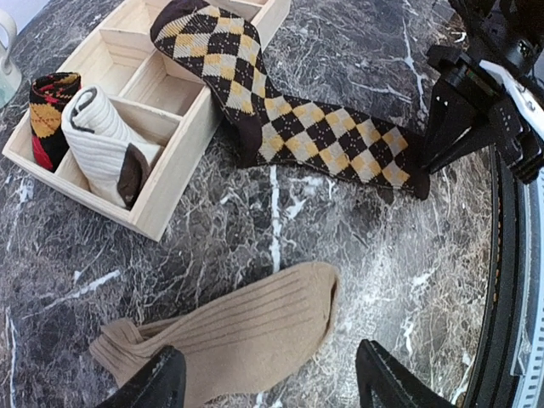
A hand reaching in from which edge of the photo is less likely to knock the tray @ (x=159, y=98), right or left?
right
If this image were projected onto a thin translucent screen, which side of the argyle sock @ (x=344, y=144) would the tan sock @ (x=246, y=340) seem to be on, left or right, to someone standing behind the screen?
right
If the box drawn around the argyle sock @ (x=344, y=144) is expanded until it covers the tan sock @ (x=246, y=340) too, which vertical edge of the box stays where it was, the left or right one?
right
Reading the image from its top edge downward, does the tan sock @ (x=246, y=340) come after the argyle sock @ (x=344, y=144)?
yes
If a printer prints this photo starting from its top edge, which of the tan sock @ (x=246, y=340) or the argyle sock @ (x=344, y=144) gets printed first?
the argyle sock
